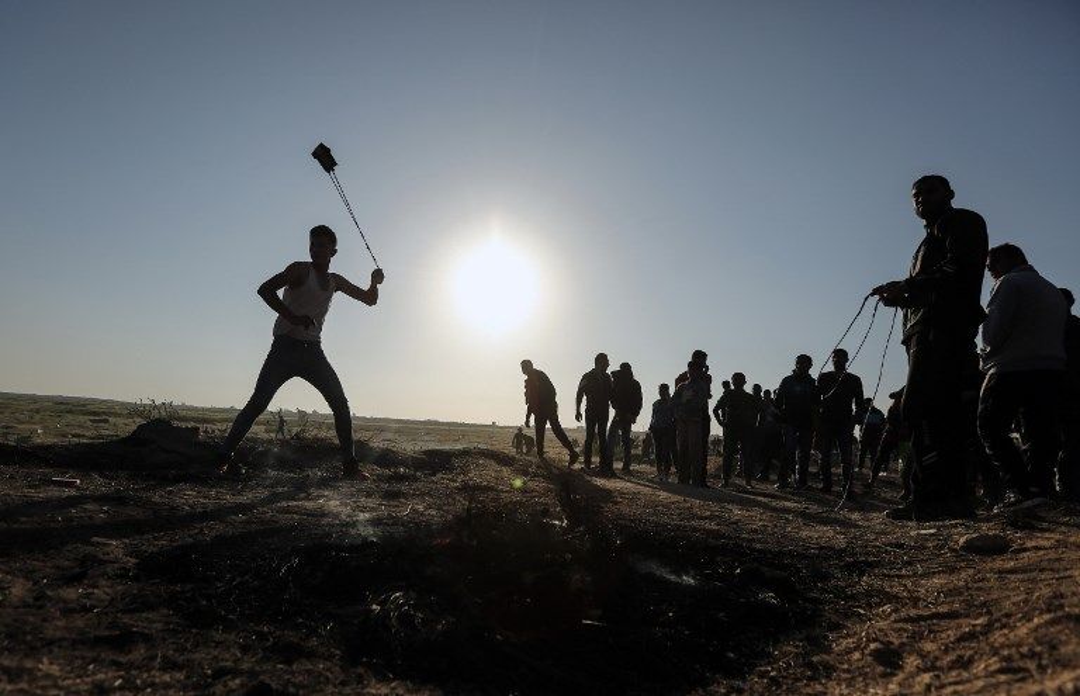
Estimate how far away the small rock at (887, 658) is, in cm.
244.5
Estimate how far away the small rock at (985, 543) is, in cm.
367.6
